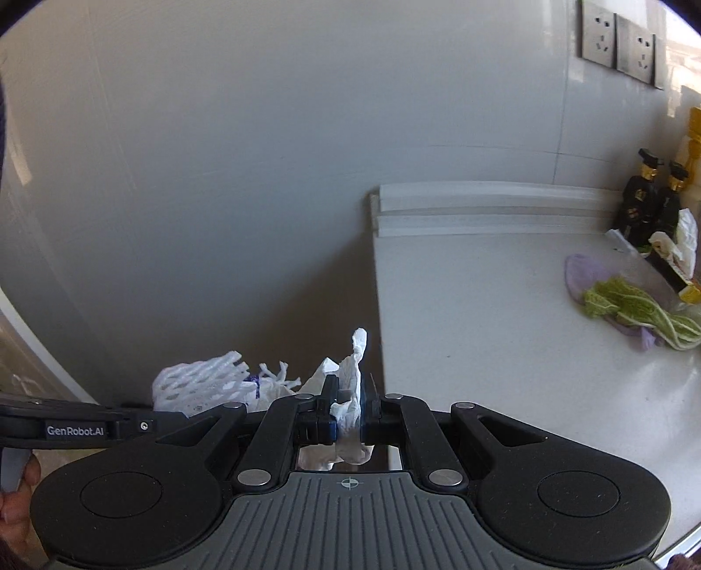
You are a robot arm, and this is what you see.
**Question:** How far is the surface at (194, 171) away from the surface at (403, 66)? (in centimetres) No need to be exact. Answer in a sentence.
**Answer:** The estimated distance from the surface at (403, 66) to the surface at (194, 171) is 27 cm.

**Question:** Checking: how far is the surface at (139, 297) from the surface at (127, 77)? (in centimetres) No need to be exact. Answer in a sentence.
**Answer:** Going straight from the surface at (139, 297) to the surface at (127, 77) covers 37 cm.

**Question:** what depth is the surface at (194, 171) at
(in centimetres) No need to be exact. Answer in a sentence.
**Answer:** The surface at (194, 171) sits 35 cm from the camera.

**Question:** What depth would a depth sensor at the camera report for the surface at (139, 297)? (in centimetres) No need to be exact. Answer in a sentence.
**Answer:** The distance between the lens and the surface at (139, 297) is 50 cm.

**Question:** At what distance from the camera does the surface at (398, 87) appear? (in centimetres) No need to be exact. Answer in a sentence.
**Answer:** The photo places the surface at (398, 87) at a depth of 29 cm.

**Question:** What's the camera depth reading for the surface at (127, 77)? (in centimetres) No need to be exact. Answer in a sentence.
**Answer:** Relative to the camera, the surface at (127, 77) sits at a depth of 25 cm.

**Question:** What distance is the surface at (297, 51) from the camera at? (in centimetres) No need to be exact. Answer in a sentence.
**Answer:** In camera coordinates, the surface at (297, 51) has a depth of 26 cm.

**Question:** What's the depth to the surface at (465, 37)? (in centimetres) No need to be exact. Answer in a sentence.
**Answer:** The z-distance from the camera to the surface at (465, 37) is 24 cm.

